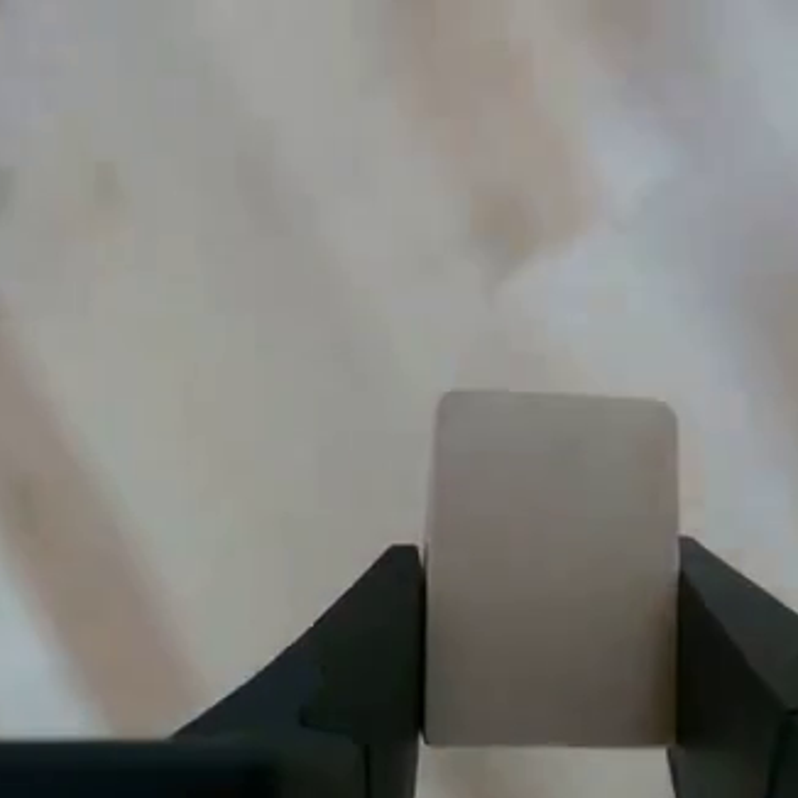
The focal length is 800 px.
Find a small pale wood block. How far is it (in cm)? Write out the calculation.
Pixel: (554, 527)
Endpoints: (549, 741), (554, 394)
Size in the image = sqrt((554 - 549)^2 + (741 - 394)^2) = 347 px
Physical size ≈ 3.9 cm
Distance = focal length * physical size / size in the image = 800 * 3.9 / 347 = 9.0 cm
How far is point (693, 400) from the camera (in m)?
0.207
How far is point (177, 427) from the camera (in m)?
0.231
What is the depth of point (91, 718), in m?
0.245
